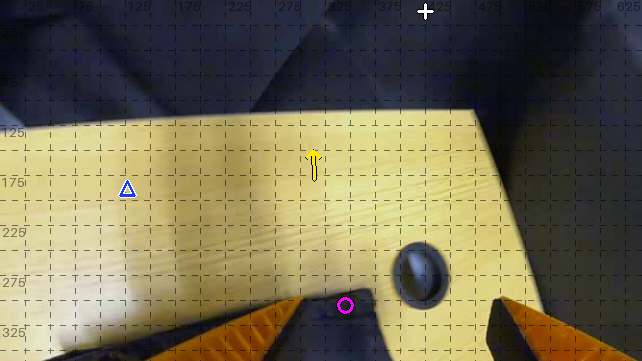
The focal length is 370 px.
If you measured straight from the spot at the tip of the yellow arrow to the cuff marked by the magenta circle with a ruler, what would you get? approx. 112 mm
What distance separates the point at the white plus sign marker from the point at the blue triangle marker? approx. 305 mm
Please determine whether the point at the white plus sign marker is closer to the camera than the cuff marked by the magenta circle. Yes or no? no
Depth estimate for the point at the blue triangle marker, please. approx. 176 mm
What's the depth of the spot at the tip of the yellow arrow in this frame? approx. 236 mm
